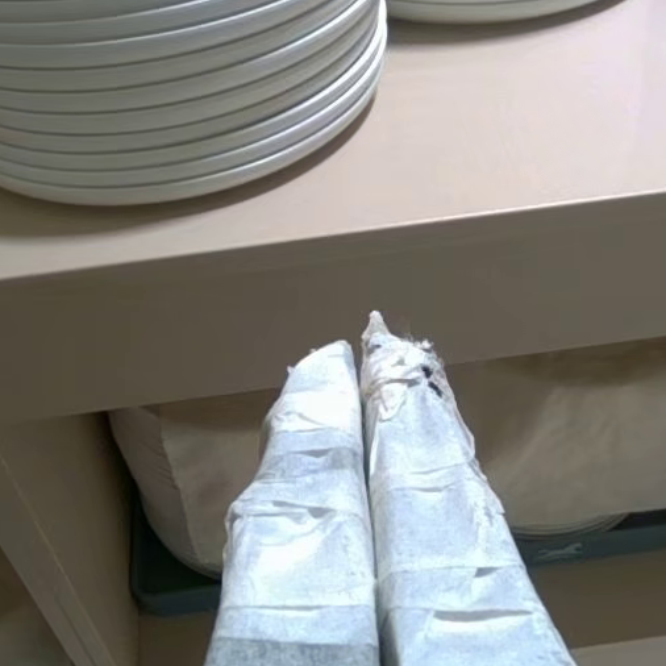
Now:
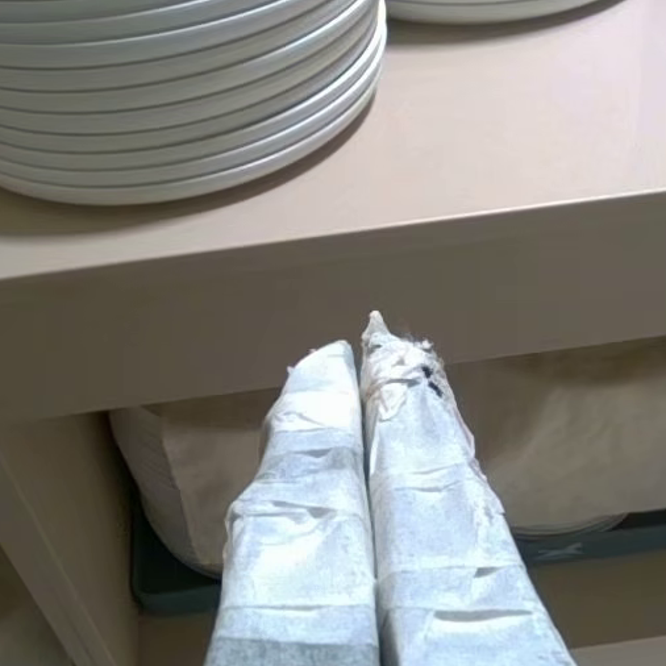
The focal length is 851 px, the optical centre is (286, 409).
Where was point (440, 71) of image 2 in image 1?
[441, 71]
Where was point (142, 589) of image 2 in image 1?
[142, 589]
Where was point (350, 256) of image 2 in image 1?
[351, 256]
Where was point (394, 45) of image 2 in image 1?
[395, 45]
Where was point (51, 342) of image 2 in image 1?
[51, 343]
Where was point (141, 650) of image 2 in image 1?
[140, 651]
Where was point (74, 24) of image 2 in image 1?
[74, 24]
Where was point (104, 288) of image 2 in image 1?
[104, 289]
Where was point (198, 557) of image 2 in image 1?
[197, 557]
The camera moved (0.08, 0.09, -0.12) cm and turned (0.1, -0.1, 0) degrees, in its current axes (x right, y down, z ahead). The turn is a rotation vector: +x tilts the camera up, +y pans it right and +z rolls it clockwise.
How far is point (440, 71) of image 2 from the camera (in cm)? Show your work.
Match in image 1: (441, 71)
Lens distortion: small
Corrected for the turn = (441, 71) rotated by (-0.1, 0.1, 0) degrees = (442, 73)
Parallax in x = 442 − 440 = 2 px, too small to triangulate
Depth ≈ 46.0 cm
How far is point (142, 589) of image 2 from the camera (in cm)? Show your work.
Match in image 1: (142, 589)
Lens distortion: small
Corrected for the turn = (142, 589) rotated by (-0.1, 0.1, 0) degrees = (143, 590)
Parallax in x = 143 − 142 = 1 px, too small to triangulate
Depth ≈ 81.7 cm
